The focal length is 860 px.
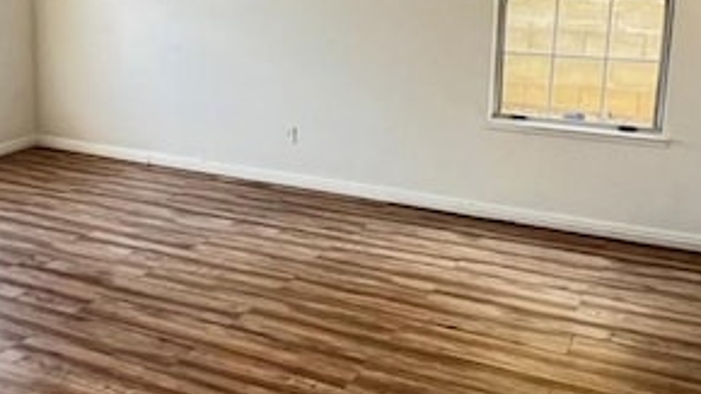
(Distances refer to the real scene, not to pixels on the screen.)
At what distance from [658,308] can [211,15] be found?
319cm

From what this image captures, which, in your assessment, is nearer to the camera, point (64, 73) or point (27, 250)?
point (27, 250)

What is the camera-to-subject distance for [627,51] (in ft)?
15.9

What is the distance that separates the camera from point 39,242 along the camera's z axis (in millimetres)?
4371

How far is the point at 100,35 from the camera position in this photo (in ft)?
19.8

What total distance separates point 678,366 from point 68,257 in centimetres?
270

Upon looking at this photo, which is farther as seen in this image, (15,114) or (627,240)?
(15,114)

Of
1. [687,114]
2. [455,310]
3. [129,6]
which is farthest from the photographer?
[129,6]

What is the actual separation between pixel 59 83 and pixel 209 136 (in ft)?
4.54

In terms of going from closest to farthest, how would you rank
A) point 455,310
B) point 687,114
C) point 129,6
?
point 455,310
point 687,114
point 129,6

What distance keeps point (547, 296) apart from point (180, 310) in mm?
1657

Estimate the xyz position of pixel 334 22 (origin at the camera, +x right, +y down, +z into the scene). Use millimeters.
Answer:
(-99, -1072, 5275)

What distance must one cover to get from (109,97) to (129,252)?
218 centimetres

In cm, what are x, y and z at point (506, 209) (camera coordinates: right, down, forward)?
(87, 6, 521)

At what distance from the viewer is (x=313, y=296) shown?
3940mm

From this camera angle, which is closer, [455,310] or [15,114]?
[455,310]

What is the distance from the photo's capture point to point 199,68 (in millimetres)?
5765

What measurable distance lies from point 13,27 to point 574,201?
4046 millimetres

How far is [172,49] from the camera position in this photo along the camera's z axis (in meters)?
5.81

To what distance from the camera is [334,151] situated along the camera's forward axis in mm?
5508

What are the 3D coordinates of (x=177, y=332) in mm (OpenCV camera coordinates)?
(-699, 544, 3465)

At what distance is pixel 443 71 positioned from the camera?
510cm

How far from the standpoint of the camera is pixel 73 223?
4705 millimetres
